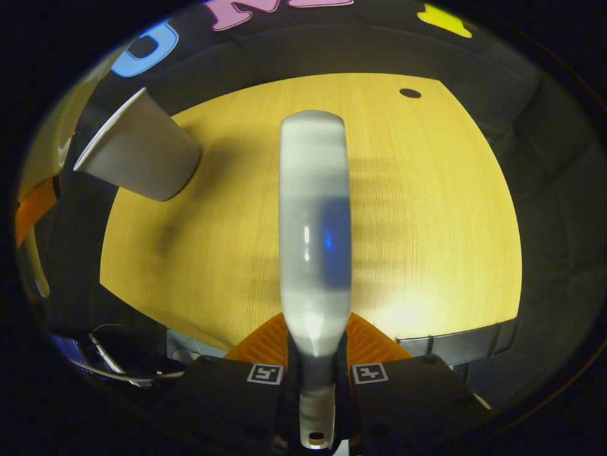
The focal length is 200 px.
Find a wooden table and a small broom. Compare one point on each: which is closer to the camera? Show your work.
Wooden table: at (443, 221), depth ≈ 25.4 cm
Small broom: at (315, 221), depth ≈ 9.3 cm
Comparison: 9.3 < 25.4
Answer: small broom
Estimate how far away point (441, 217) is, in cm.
25.7
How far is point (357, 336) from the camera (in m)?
0.100
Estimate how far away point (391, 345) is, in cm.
8.7
